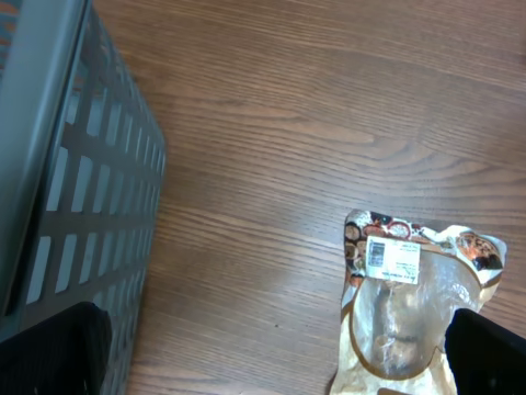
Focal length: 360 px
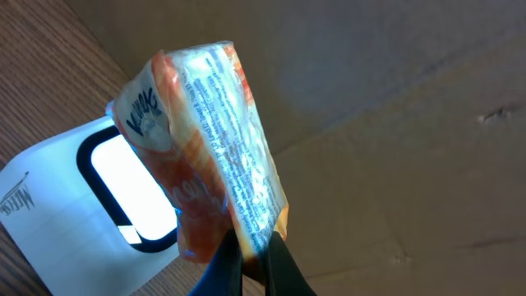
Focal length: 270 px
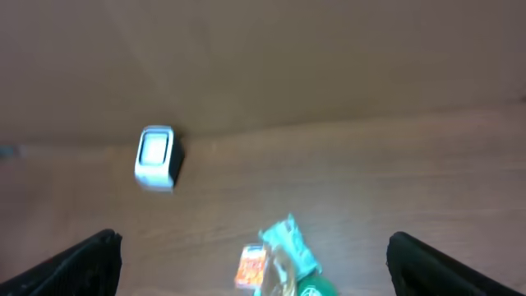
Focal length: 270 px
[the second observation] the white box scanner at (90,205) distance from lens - 135 mm
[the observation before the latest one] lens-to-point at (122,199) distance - 141 mm
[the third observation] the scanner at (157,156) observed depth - 611 mm
